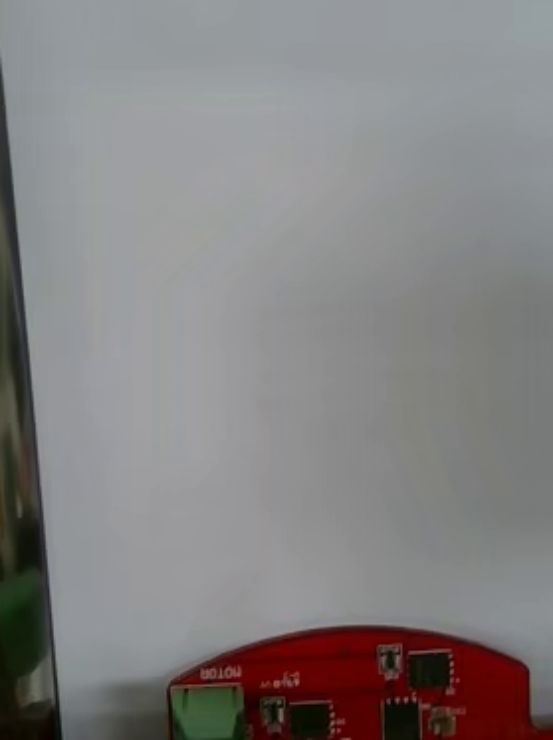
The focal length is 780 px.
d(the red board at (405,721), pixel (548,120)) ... 3.4 inches
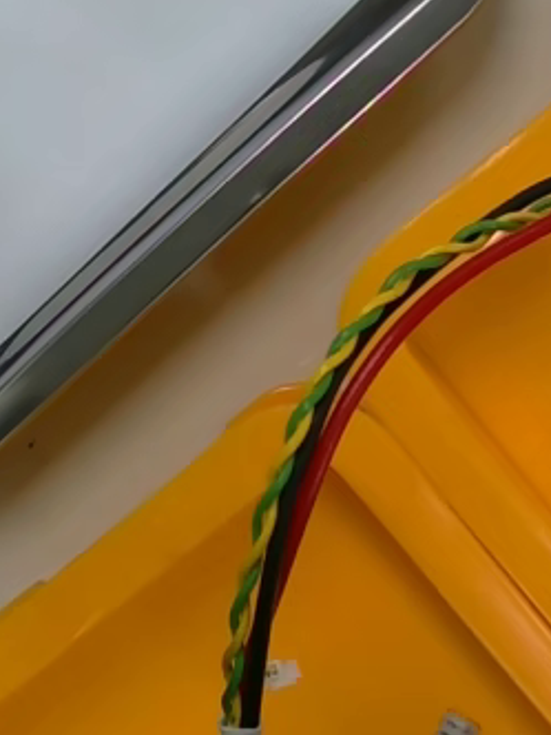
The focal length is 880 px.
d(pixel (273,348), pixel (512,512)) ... 3.6 inches
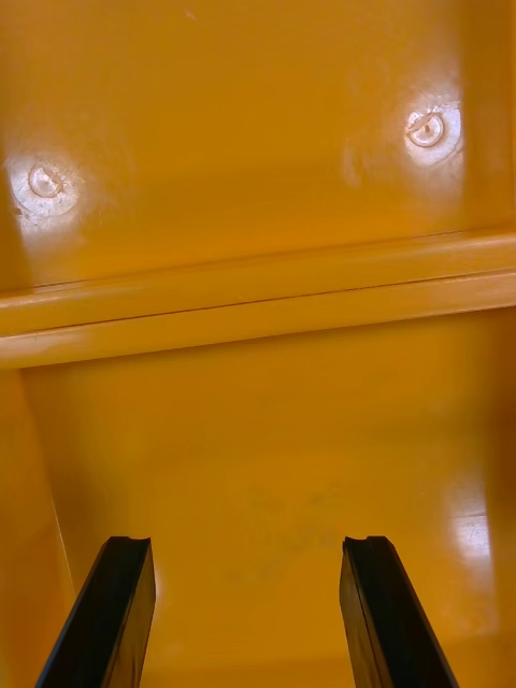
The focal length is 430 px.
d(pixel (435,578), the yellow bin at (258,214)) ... 10.0 inches
